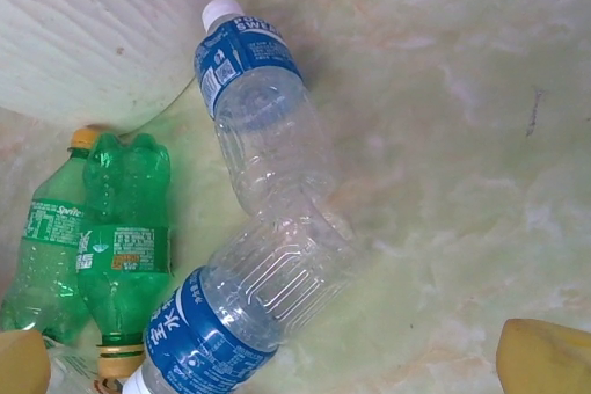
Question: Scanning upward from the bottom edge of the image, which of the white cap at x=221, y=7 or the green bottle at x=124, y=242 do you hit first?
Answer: the green bottle

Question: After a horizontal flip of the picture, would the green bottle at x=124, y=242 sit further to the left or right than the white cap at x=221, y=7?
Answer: right

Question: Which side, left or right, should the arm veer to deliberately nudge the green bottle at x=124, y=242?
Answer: left

